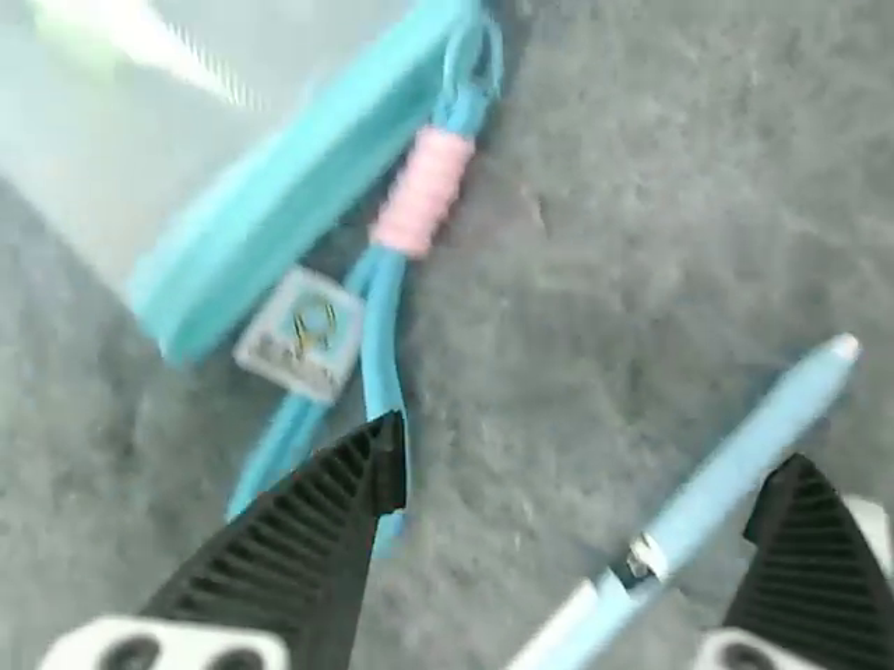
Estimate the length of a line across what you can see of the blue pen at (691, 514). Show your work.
True size ≈ 1.5 cm
Endpoints: (672, 495), (712, 534)
Size in the image = √((712 − 672)² + (534 − 495)²) = 56 px
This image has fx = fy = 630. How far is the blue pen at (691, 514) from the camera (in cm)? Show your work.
Depth = focal length × true size / size in the image = 630 × 1.5 / 56 = 16.9 cm
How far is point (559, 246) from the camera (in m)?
0.168
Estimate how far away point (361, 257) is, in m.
0.174
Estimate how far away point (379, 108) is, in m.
0.159
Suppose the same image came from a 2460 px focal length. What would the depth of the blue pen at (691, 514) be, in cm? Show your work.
Depth = focal length × true size / size in the image = 2460 × 1.5 / 56 = 65.9 cm
